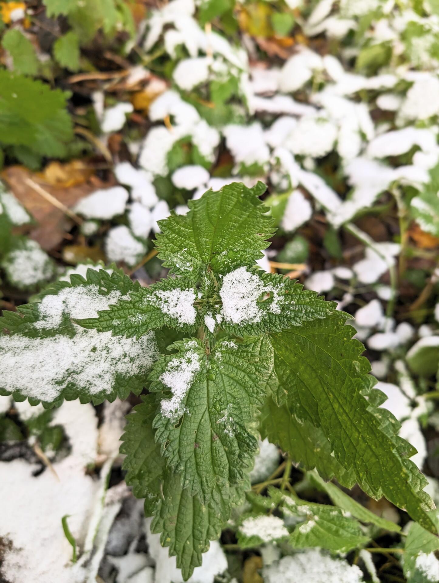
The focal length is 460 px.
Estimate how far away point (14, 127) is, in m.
0.23
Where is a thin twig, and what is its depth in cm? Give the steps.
Location: (96, 76)
Edges: (67, 79), (129, 72)
Size in the image = sqrt((129 - 67)^2 + (79 - 72)^2) = 62 px
Actual size: about 3.7 cm
Depth = focal length * actual size / size in the image = 460 * 3.7 / 62 = 27.5 cm
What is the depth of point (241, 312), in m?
0.17
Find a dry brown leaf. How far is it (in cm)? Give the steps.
Location: (66, 174)
Edges: (36, 176), (93, 171)
Size in the image = sqrt((93 - 36)^2 + (176 - 171)^2) = 57 px
Actual size: about 3.2 cm
Depth = focal length * actual size / size in the image = 460 * 3.2 / 57 = 25.8 cm
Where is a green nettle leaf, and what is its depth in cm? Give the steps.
Location: (349, 411)
Edges: (293, 329), (431, 530)
Size in the image = sqrt((431 - 293)^2 + (530 - 329)^2) = 244 px
Actual size: about 8.5 cm
Depth = focal length * actual size / size in the image = 460 * 8.5 / 244 = 16.0 cm
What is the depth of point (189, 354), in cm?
16.3
